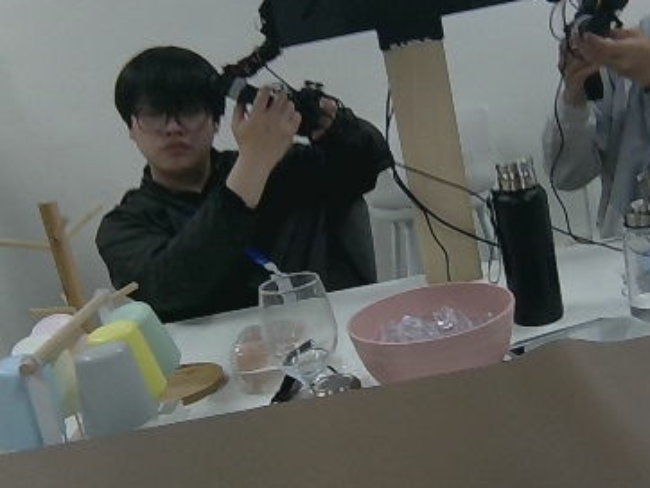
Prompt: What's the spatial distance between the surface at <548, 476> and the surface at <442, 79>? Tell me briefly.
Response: roughly 83.9cm

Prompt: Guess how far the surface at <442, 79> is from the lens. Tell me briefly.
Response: Roughly 128.8cm from the viewpoint.

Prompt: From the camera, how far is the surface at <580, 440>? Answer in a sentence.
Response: It's about 59.5cm away.

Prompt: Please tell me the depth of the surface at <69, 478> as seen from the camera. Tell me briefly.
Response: 72.7cm from the camera.

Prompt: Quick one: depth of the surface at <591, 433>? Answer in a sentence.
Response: The surface at <591, 433> sits about 59.9cm away.

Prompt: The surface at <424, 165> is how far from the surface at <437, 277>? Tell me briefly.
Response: Straight line: 18.1cm.

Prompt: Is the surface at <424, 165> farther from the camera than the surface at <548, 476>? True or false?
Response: True

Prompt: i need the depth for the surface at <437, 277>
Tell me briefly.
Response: About 134.4cm from the camera.

